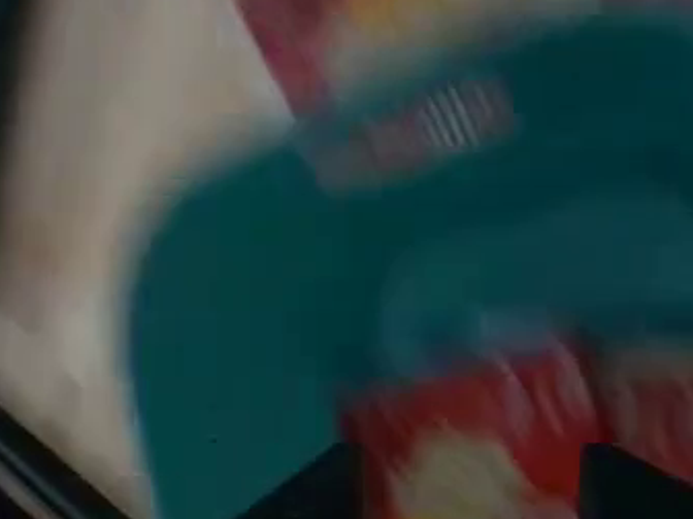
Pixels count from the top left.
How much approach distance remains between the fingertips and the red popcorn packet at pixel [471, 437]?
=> Roughly 4.1 in.
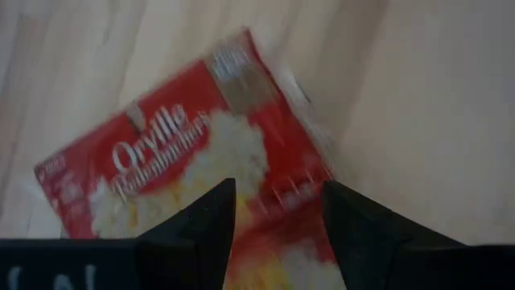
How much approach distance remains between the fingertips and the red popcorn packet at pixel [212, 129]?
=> Roughly 1.4 in.
